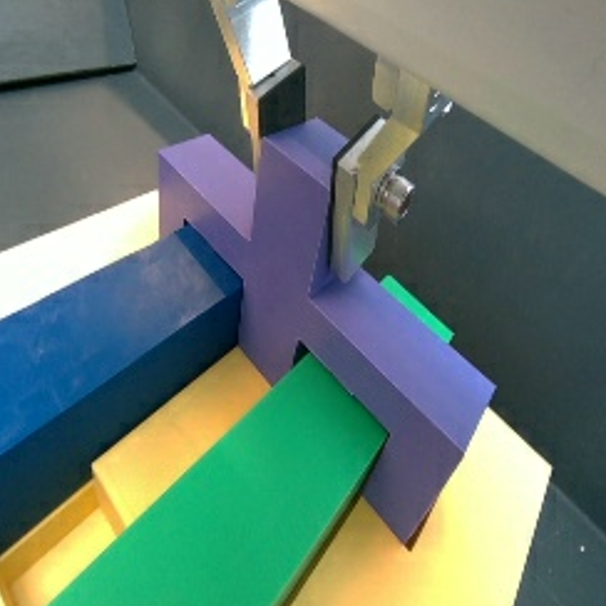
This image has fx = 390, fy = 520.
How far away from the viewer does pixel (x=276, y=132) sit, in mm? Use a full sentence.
The distance from the camera to pixel (x=276, y=132) is 132 mm.
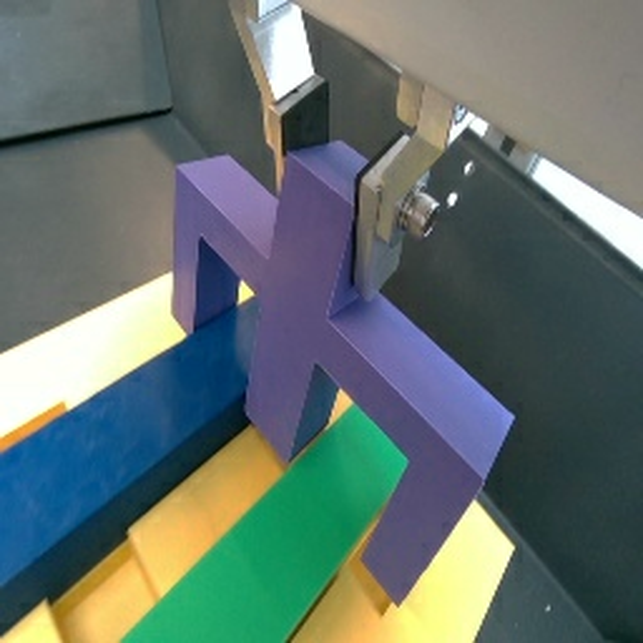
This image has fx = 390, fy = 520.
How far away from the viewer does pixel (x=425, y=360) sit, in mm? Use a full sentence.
The distance from the camera to pixel (x=425, y=360) is 139 mm.
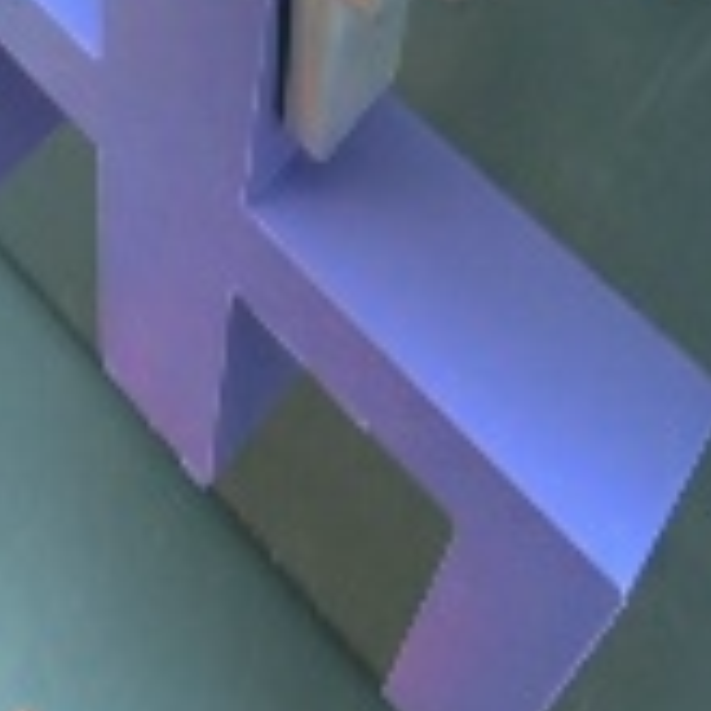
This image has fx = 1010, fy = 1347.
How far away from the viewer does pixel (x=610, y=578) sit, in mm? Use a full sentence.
The distance from the camera to pixel (x=610, y=578) is 135 mm.
